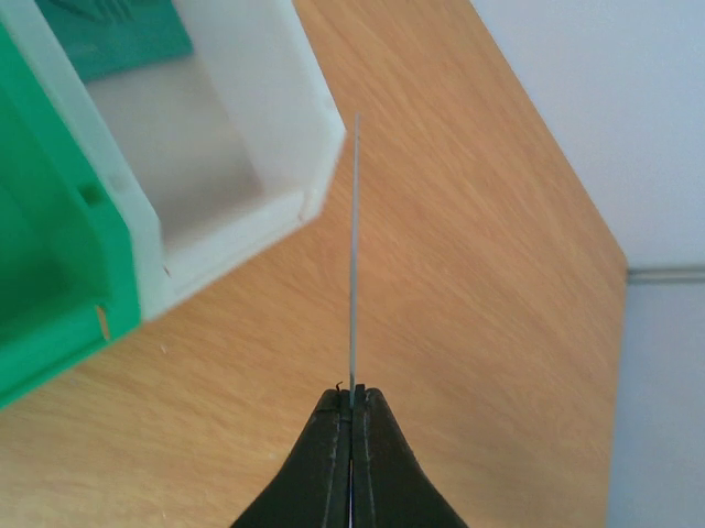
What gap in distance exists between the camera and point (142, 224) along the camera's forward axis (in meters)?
0.151

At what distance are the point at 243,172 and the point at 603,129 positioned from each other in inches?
20.87

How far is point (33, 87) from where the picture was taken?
0.433 ft

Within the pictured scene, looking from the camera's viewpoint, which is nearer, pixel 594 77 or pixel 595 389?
pixel 594 77

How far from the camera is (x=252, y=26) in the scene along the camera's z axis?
8.53 inches

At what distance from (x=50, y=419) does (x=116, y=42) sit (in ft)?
0.608

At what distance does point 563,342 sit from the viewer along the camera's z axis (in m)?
0.589

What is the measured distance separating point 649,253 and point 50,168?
922 mm

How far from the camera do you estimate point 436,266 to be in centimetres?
40.2

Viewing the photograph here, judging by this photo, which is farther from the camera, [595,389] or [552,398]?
[595,389]

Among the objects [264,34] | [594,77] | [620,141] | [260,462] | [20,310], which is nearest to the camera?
[20,310]

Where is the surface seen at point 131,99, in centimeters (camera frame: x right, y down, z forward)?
(-11.4, -8.5, 22.5)

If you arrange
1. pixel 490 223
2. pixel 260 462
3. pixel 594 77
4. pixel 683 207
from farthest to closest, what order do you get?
pixel 683 207
pixel 594 77
pixel 490 223
pixel 260 462

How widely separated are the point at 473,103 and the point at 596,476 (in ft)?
1.876

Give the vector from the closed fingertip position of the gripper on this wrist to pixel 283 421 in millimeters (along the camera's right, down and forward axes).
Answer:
(-43, 70, 181)

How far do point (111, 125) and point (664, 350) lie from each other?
35.08 inches

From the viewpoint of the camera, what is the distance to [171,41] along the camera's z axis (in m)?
0.236

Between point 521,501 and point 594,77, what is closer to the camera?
point 521,501

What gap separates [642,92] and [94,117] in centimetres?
59.4

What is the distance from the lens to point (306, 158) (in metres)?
0.237

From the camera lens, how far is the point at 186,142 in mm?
244

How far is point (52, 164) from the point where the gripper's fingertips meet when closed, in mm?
122

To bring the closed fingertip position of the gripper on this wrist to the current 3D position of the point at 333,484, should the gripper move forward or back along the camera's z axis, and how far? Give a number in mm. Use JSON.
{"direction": "back", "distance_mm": 33}

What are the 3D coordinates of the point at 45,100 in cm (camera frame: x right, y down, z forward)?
(-9.5, -5.0, 13.4)

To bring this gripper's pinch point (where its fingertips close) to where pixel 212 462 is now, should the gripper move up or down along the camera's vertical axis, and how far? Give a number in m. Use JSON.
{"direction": "down", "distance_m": 0.081}

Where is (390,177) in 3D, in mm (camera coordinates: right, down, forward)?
(35, -71, 366)

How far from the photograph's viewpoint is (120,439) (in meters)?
0.213
